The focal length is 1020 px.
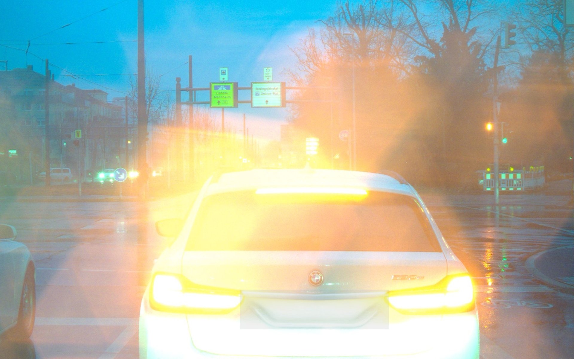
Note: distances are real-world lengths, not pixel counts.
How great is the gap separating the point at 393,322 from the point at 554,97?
1240 cm

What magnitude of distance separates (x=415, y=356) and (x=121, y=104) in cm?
4068

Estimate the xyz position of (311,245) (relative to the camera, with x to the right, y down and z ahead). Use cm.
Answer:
(12, 33, 491)

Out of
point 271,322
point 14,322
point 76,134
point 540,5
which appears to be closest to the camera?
point 271,322

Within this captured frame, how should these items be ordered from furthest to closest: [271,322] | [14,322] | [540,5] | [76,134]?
1. [76,134]
2. [540,5]
3. [14,322]
4. [271,322]

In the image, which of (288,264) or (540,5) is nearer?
(288,264)

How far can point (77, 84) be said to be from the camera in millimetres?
44192

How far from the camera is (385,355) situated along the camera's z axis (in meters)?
4.87

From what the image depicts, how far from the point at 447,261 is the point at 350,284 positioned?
0.48m

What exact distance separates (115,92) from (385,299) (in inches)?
1774

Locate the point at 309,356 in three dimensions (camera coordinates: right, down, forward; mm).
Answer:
(117, 848, 4840)

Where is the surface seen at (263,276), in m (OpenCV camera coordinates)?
(-0.10, 0.48, 4.87)

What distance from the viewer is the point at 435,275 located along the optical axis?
4900mm

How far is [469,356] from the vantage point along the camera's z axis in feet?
16.0

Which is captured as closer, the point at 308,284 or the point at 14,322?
the point at 308,284

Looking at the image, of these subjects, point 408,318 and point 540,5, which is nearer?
point 408,318

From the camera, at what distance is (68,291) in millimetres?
4838

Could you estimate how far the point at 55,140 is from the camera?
48.5 meters

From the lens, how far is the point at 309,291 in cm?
486

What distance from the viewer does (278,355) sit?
190 inches

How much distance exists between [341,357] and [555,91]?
41.2 feet

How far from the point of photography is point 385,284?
4.86 metres

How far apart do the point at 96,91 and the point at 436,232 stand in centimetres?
4515
